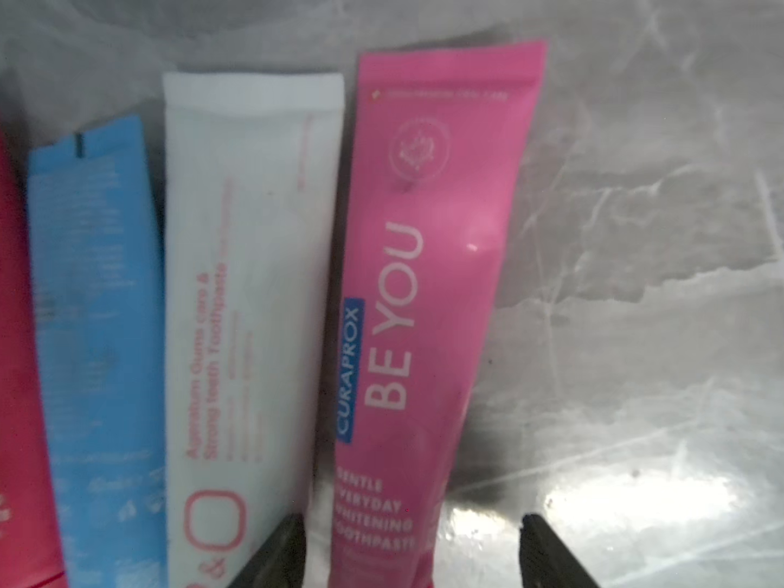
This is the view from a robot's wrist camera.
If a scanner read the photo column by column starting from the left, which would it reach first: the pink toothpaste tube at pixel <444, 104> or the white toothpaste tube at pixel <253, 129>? the white toothpaste tube
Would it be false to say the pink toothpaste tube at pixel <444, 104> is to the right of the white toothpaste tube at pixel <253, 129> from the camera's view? no
